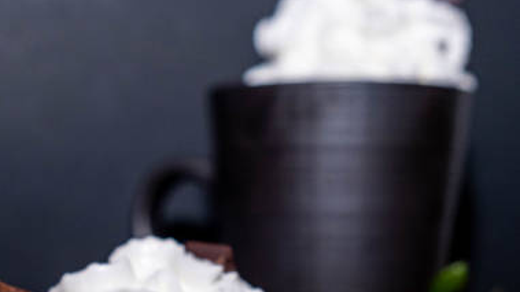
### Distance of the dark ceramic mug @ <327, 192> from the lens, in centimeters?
It's about 47.7 centimeters away.

